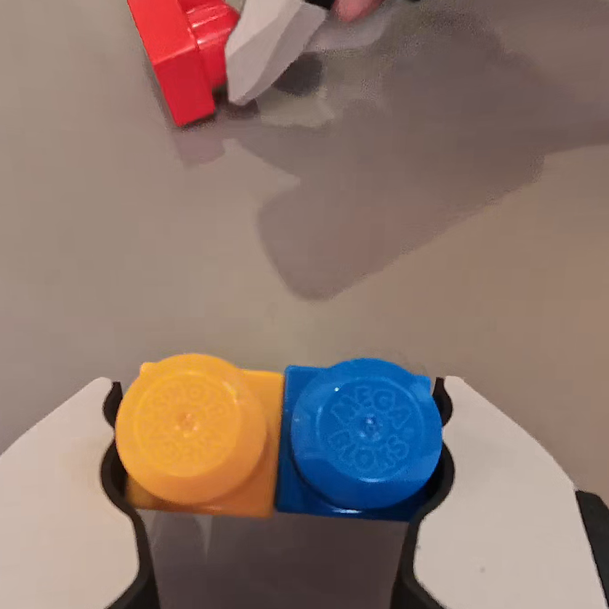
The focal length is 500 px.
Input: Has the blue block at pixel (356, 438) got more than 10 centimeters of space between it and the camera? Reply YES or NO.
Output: NO
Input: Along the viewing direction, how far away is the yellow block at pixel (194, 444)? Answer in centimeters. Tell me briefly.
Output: The range from the camera to the yellow block at pixel (194, 444) is 8.0 centimeters.
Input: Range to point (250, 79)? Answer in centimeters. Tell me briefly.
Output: Measured from the camera, point (250, 79) is 21.9 centimeters away.
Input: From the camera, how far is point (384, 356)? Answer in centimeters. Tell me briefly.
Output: Point (384, 356) sits 18.9 centimeters from the camera.
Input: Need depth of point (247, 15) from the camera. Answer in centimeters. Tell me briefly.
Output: Point (247, 15) appears at a camera distance of 20.5 centimeters.
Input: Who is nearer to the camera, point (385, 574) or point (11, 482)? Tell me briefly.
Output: For point (385, 574) versus point (11, 482), closer to the camera is point (11, 482).
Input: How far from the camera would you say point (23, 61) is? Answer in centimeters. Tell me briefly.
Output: Seen from the camera, point (23, 61) lies at a depth of 26.9 centimeters.
